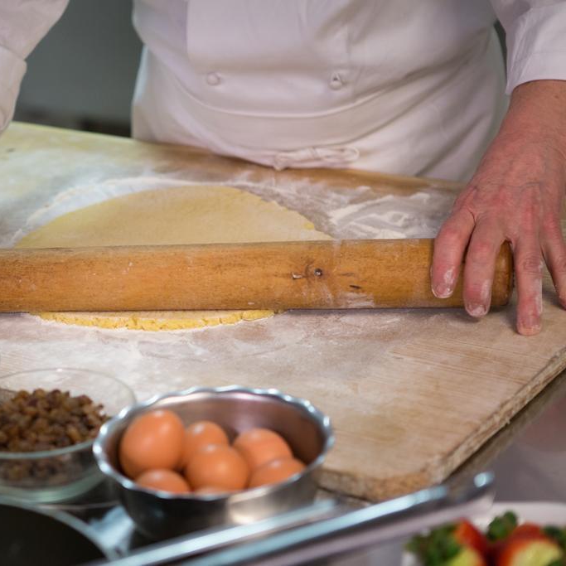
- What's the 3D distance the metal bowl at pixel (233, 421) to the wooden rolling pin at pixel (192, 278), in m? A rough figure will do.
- Best guess: 0.25 m.
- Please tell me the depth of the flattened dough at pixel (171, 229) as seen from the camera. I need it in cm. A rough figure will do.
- The camera is 141 cm from the flattened dough at pixel (171, 229).
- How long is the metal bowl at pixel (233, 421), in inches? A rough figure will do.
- I'd say 6 in.
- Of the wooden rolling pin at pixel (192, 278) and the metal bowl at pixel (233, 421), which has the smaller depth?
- Closer: the metal bowl
